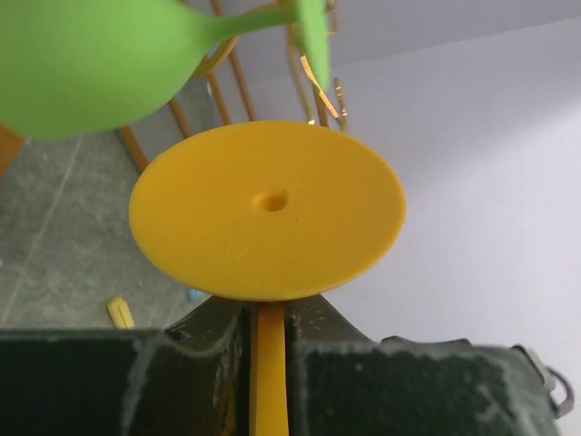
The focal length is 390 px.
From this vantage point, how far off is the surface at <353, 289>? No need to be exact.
Seen from the camera, the surface at <353, 289> lies at a depth of 80 cm.
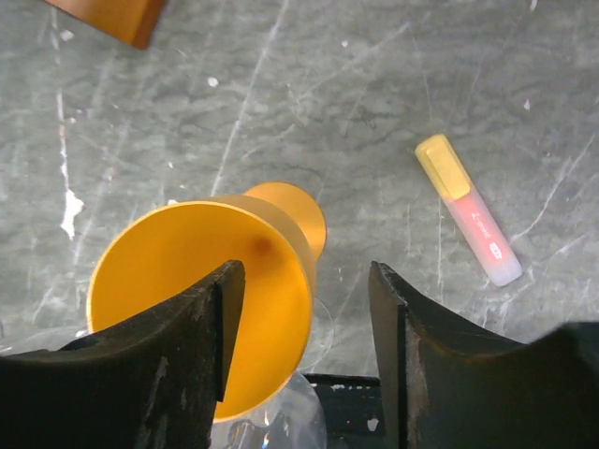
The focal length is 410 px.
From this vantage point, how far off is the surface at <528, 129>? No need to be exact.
Seen from the camera, the surface at <528, 129> lies at a depth of 27 cm.
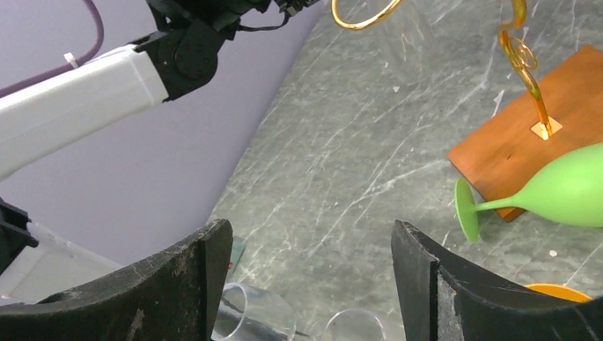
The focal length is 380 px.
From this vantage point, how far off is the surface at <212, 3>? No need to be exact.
Seen from the camera, the surface at <212, 3> lies at a depth of 39 cm.
